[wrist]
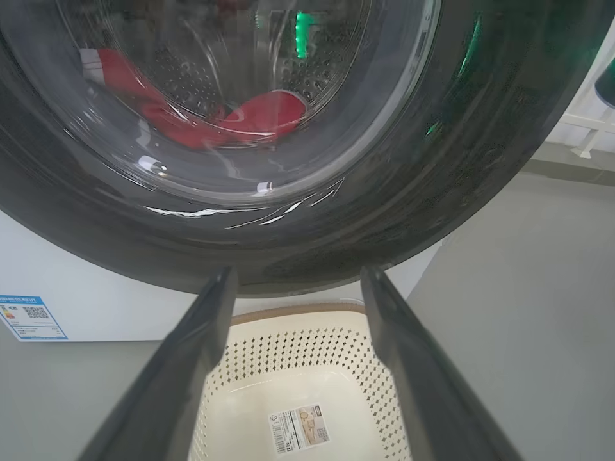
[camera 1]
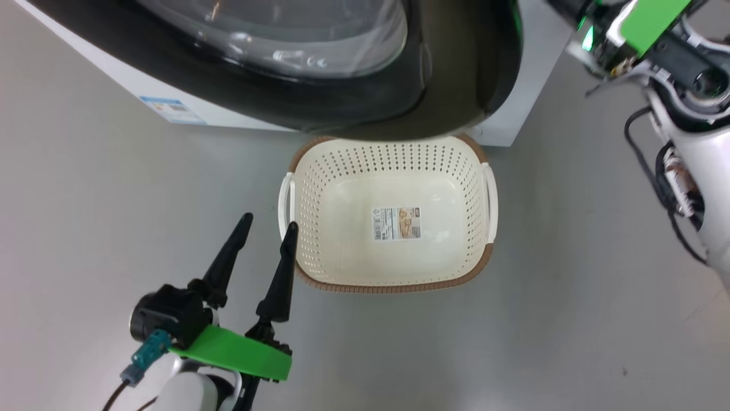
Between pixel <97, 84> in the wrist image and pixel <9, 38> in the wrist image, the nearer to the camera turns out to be pixel <9, 38> in the wrist image.
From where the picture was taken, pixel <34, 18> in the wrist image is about 221mm away.
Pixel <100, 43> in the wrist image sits 263mm from the camera.
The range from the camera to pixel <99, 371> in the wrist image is 421mm.
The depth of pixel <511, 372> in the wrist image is 621mm.
